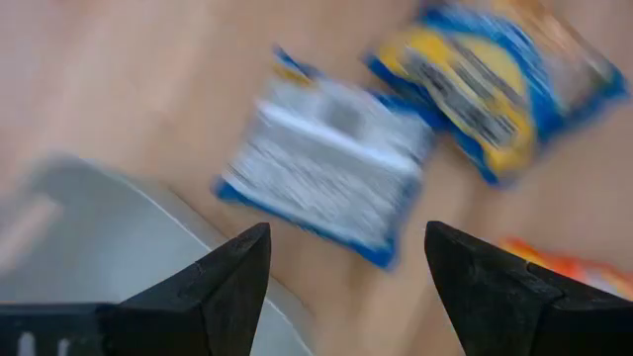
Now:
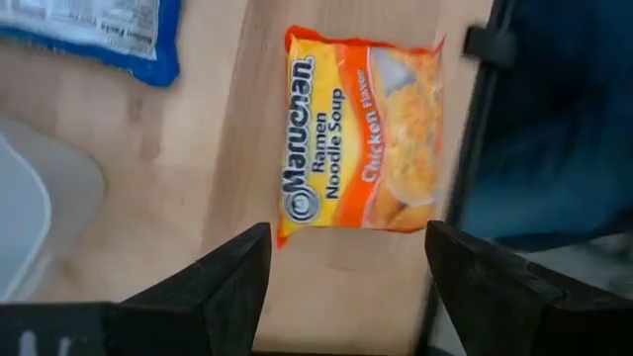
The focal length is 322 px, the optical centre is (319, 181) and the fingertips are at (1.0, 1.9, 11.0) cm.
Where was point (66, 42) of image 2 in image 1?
[325, 230]
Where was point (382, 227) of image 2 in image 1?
out of view
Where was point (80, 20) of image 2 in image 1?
[337, 218]
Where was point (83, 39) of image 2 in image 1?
[338, 229]
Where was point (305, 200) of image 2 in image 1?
out of view
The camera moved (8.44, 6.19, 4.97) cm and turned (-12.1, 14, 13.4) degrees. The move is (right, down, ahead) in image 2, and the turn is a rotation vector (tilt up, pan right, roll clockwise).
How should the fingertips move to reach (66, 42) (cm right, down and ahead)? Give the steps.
Same point in image 1: (325, 230)
Lens distortion: small
Corrected for the turn = (325, 230) rotated by (12.1, -14, -13.4) degrees = (249, 169)
Disparity in x = 249 - 66 = 183 px
Pixels from centre = 249 - 319 = -70 px
Depth = (focal length · move right - pixels from centre · move ahead) / disparity = (322 · 8.44 - (-70) · 4.97) / 183 = (2717.68 - (-347.9)) / 183 = 3065.58 / 183 = 16.8 cm
Right of the camera ≈ -13.4 cm
Down from the camera ≈ -7.4 cm
Offset = (right, down, depth) - fingertips = (-13.4, -7.4, 16.8) - (1.0, 1.9, 11.0) = (-14.4, -9.3, 5.8) cm
Would the fingertips close on that exact spot? no
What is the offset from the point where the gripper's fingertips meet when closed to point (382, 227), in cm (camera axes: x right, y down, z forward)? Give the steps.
Same point in image 1: out of view, so can't triangulate
Depth ≈ 21.0 cm
Right of the camera = (x - centre x) · depth / focal length = (382 - 319) · 21.0 / 322 = 4.1 cm
Down from the camera = (y - centre y) · depth / focal length = (227 - 181) · 21.0 / 322 = 3.0 cm
Offset = (right, down, depth) - fingertips = (4.1, 3.0, 21.0) - (1.0, 1.9, 11.0) = (3.1, 1.1, 10.0) cm
Would the fingertips close on that exact spot? no
